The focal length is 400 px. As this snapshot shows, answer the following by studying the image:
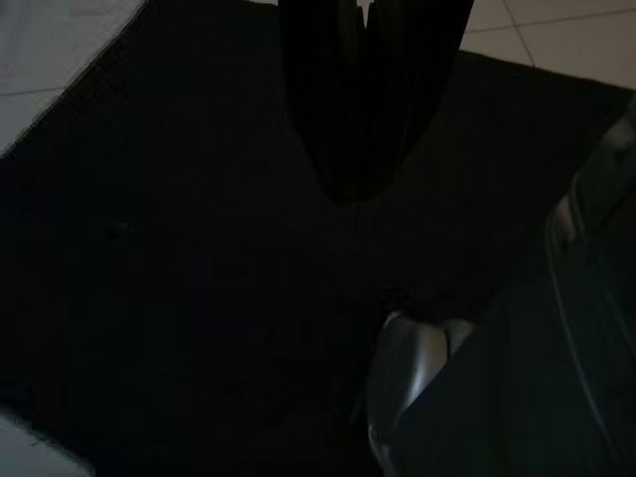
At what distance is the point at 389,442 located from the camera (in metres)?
0.22

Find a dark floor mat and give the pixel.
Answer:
[200, 299]
